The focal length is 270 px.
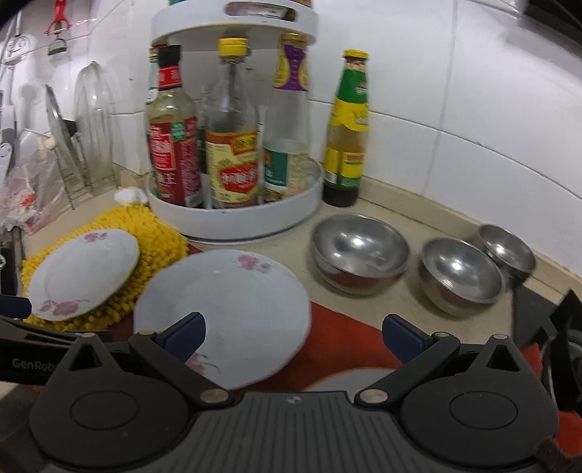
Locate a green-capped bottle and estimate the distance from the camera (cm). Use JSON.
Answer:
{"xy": [345, 134], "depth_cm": 38.2}

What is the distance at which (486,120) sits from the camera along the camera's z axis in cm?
30.1

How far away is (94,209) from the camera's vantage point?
0.433 metres

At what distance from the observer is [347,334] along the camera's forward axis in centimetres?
25.2

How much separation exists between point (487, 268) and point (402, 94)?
0.300m

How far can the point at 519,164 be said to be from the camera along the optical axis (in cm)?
29.7

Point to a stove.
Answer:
[556,338]

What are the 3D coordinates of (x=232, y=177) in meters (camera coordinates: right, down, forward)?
(-0.071, -0.088, 0.302)

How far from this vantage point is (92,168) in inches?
17.16

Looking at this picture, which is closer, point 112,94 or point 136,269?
point 136,269

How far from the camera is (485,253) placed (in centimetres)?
29.7

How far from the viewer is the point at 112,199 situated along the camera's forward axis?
1.514 ft

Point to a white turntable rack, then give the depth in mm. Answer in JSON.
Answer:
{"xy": [236, 218], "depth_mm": 327}

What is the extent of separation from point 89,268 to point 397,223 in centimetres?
46.7

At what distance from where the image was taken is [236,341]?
0.233 m

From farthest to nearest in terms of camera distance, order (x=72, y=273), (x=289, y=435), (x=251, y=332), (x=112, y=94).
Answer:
(x=112, y=94) > (x=72, y=273) > (x=251, y=332) > (x=289, y=435)

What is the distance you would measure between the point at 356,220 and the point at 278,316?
15.9cm

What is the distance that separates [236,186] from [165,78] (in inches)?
6.51

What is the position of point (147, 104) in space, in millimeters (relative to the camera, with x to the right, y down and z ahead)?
(-211, -215, 308)

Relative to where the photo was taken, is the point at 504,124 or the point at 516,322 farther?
the point at 504,124
